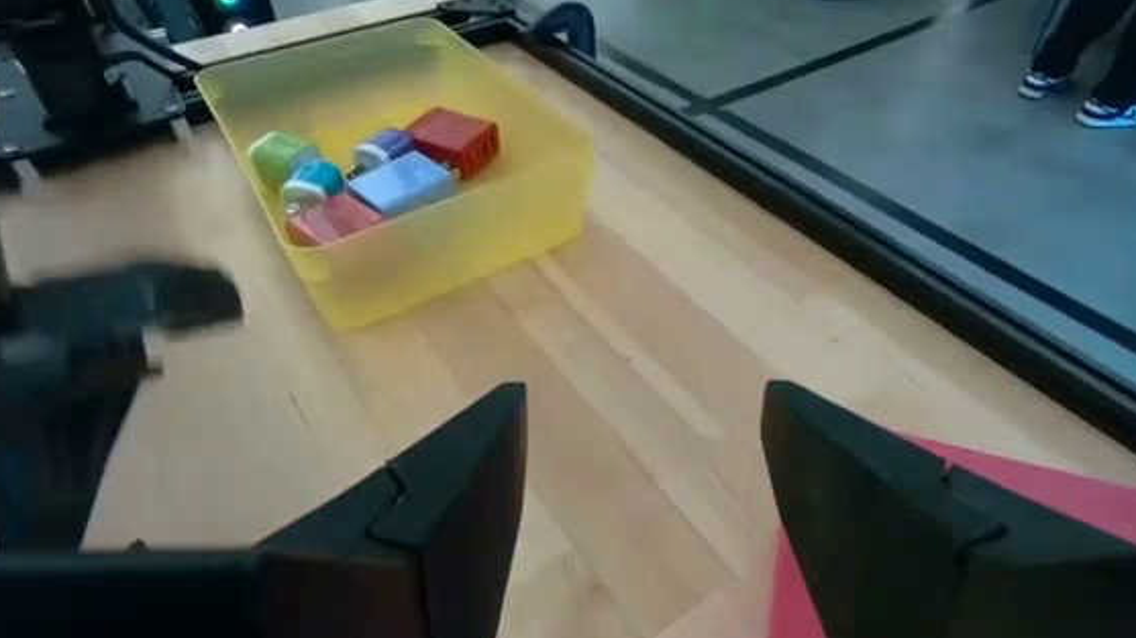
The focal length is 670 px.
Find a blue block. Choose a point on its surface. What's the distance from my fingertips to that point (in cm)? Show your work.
Where the fingertips would meet: at (655, 410), depth ≈ 10.9 cm
Blue block: at (410, 182), depth ≈ 42.6 cm
Forward = object depth − fingertip depth = 42.6 − 10.9 = 31.7 cm
Right of the fingertips ≈ -12.6 cm
Down from the fingertips ≈ -9.2 cm
Straight-line distance = √(forward² + right² + down²) = √(31.7² + (-12.6)² + (-9.2)²) = 35.3 cm
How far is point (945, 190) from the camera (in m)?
1.945
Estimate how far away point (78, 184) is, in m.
0.483
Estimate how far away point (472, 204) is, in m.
0.360
